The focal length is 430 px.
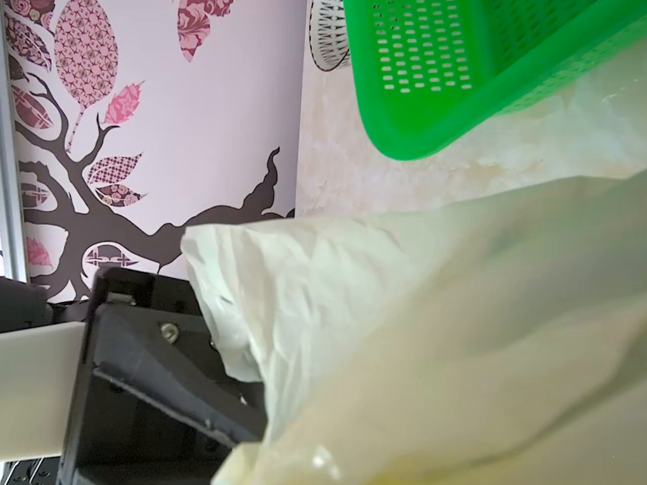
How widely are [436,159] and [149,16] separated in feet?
1.49

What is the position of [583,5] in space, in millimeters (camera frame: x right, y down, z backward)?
(153, -134, -321)

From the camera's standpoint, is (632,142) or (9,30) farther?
(9,30)

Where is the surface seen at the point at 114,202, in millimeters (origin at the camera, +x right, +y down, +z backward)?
(-331, -62, -625)

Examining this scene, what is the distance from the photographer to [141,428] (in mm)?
148

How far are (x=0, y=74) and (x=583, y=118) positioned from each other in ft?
2.06

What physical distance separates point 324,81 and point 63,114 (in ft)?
1.23

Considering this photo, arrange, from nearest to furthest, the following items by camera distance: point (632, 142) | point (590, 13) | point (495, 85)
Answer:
point (590, 13) < point (495, 85) < point (632, 142)

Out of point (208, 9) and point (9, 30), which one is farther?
point (208, 9)

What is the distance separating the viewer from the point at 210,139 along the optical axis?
68.0 cm

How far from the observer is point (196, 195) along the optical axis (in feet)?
2.25

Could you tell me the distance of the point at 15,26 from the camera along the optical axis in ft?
1.70

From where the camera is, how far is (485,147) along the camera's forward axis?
38.8cm

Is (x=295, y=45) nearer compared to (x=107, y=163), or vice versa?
(x=107, y=163)

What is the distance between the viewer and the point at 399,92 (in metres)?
0.36

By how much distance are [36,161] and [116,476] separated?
1.909ft

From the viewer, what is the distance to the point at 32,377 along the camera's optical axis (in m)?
0.13

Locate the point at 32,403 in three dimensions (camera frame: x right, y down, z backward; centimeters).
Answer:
(-10.7, 5.5, -13.4)

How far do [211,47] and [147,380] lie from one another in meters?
0.63

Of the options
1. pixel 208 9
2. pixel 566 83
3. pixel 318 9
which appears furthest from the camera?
pixel 208 9

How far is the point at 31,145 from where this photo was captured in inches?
21.79

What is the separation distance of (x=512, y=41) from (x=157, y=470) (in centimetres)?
36.0

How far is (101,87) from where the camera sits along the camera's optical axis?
23.07 inches
